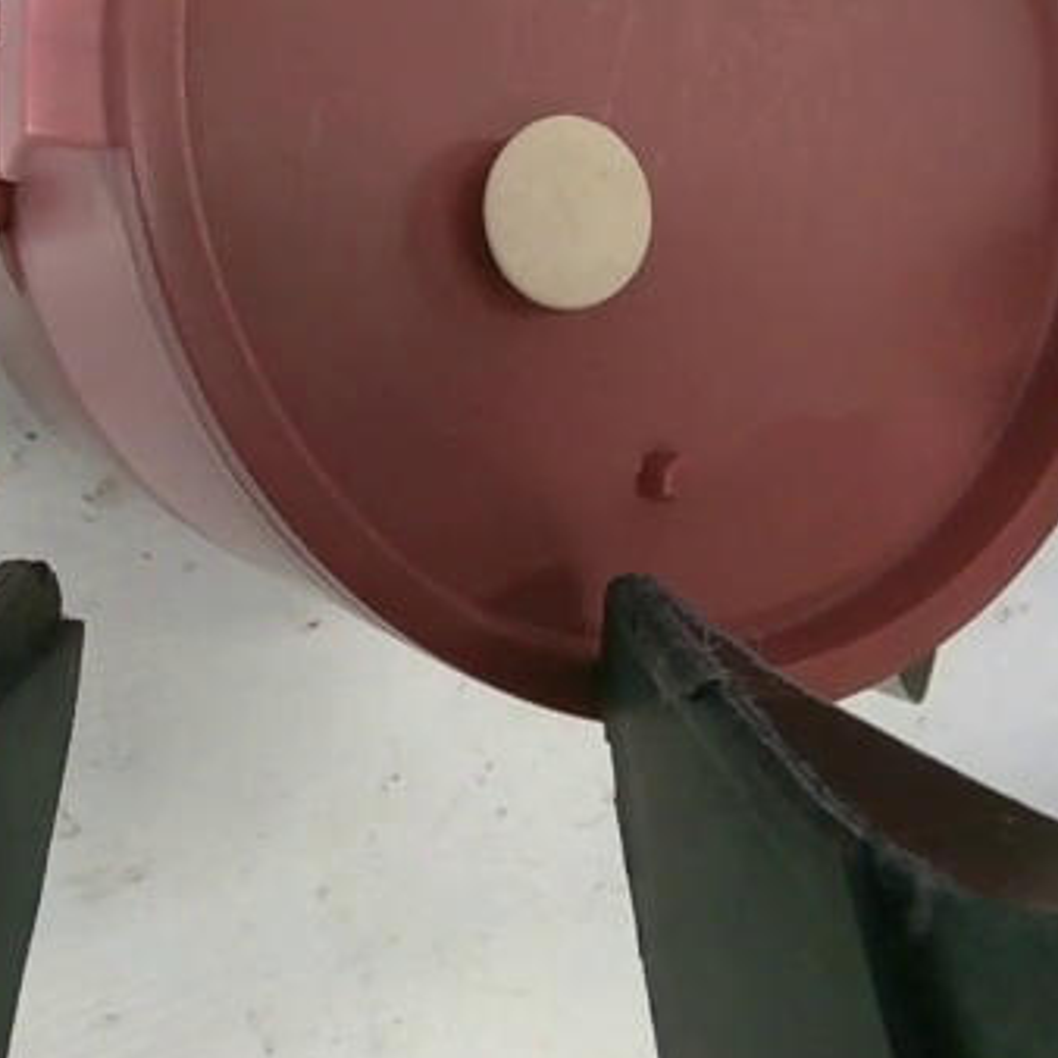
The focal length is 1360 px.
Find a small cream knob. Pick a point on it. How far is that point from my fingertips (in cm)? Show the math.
Where the fingertips would meet: at (327, 593), depth ≈ 14.9 cm
Small cream knob: at (568, 211), depth ≈ 14.7 cm
Ahead = object depth - fingertip depth = 14.7 - 14.9 = -0.2 cm
Right of the fingertips ≈ 2.6 cm
Down from the fingertips ≈ -4.2 cm
Total distance = sqrt(ahead^2 + right^2 + down^2) = sqrt((-0.2)^2 + 2.6^2 + (-4.2)^2) = 4.9 cm
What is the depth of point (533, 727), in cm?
35.0
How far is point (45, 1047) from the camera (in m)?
0.306
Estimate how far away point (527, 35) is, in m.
0.150
